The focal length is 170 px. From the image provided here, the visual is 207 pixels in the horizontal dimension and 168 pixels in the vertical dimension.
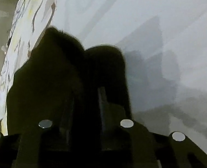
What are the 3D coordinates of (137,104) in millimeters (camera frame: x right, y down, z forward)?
(29, 18, 141)

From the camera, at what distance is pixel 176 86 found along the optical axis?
11.4cm

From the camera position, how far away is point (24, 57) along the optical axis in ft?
1.965

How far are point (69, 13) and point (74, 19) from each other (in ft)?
0.134

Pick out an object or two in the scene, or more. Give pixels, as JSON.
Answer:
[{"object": "black cloth", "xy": [60, 69]}]

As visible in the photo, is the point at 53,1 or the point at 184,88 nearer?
the point at 184,88

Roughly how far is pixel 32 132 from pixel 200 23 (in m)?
0.127

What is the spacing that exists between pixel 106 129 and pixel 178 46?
8.2cm

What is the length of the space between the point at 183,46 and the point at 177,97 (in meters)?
0.037

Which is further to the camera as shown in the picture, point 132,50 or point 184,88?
point 132,50

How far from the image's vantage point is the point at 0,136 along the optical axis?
0.224 ft

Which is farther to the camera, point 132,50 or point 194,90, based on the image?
point 132,50

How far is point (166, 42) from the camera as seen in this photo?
126mm

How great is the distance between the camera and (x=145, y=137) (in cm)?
7.5

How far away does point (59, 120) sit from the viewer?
8.7 centimetres

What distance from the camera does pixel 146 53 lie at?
0.141 metres

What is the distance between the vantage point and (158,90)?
0.413ft

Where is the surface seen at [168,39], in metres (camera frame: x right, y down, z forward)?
(0.053, -0.033, 0.125)
